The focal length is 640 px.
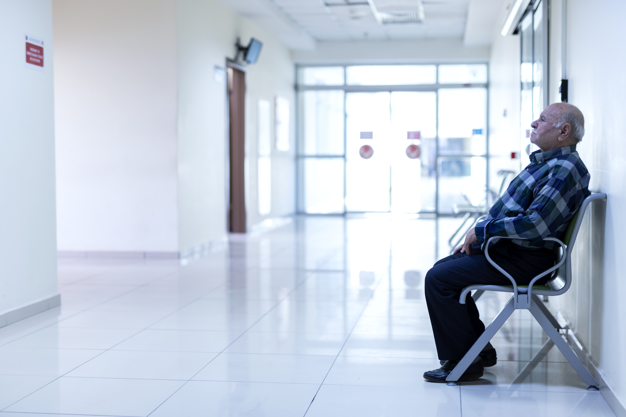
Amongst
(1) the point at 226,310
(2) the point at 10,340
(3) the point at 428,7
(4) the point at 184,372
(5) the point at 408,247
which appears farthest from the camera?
(3) the point at 428,7

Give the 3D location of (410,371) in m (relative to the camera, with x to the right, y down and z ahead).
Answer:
(0.46, 0.78, 3.02)

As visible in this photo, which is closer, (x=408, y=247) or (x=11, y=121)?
(x=11, y=121)

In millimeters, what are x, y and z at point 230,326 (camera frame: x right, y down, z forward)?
(-506, 726, 3895)

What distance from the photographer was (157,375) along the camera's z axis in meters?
2.96

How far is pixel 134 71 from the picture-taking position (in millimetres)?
6797

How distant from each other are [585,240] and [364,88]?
9730 millimetres

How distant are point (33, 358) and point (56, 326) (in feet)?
2.33

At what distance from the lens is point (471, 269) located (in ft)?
9.13

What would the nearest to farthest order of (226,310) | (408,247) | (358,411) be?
(358,411) < (226,310) < (408,247)

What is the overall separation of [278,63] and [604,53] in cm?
901

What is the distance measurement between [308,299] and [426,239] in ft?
13.6

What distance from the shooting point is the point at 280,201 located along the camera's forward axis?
11.6 metres

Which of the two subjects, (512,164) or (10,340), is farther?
(512,164)

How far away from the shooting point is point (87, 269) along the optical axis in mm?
6160

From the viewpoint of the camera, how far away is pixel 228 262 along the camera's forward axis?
660 centimetres

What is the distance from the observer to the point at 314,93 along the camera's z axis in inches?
503

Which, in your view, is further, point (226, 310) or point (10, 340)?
point (226, 310)

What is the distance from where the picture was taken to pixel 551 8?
178 inches

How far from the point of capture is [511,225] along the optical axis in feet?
8.73

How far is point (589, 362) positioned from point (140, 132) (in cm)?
523

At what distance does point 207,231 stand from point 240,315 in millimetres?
3689

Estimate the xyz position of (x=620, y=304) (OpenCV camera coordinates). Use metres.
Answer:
(1.19, 0.37, 2.46)
